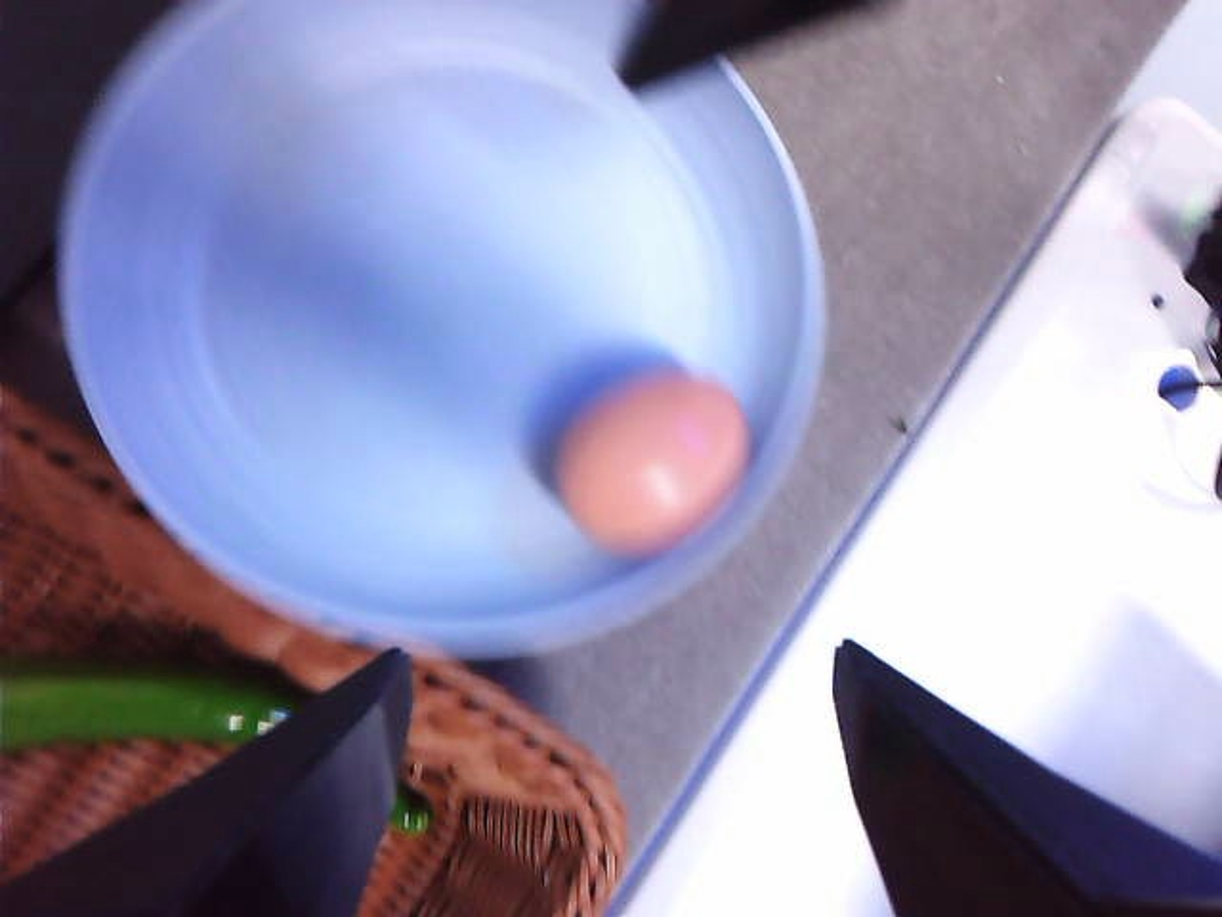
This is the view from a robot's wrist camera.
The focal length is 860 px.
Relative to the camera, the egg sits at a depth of 22.2 cm.
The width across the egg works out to 5.6 cm.
